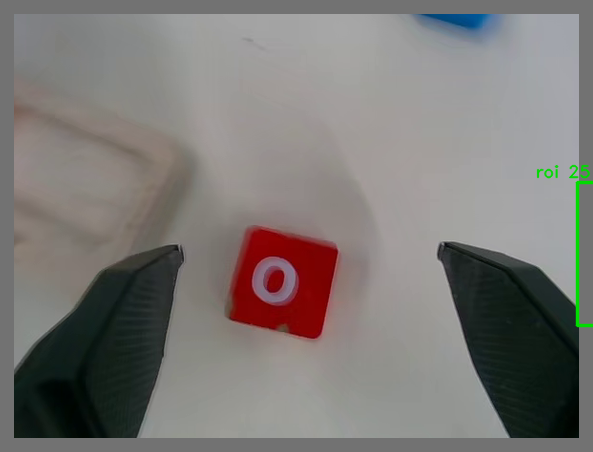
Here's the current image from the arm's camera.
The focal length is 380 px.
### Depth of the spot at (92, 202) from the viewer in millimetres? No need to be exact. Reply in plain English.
Somewhere near 140mm.

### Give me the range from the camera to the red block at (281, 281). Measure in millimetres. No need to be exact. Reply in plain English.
Roughly 130mm.

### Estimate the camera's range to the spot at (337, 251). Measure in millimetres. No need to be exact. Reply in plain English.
Looks like 136mm.

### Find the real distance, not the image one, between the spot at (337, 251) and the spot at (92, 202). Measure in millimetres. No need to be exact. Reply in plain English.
approx 93mm

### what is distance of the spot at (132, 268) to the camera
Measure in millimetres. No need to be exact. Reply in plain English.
77mm.

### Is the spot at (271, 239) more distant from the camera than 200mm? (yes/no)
No

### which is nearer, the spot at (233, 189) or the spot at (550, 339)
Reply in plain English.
The spot at (550, 339), it seems.

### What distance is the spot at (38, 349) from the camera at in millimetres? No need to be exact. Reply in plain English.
Maybe 60mm.

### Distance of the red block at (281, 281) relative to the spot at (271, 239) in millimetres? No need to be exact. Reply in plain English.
Around 15mm, point to point.

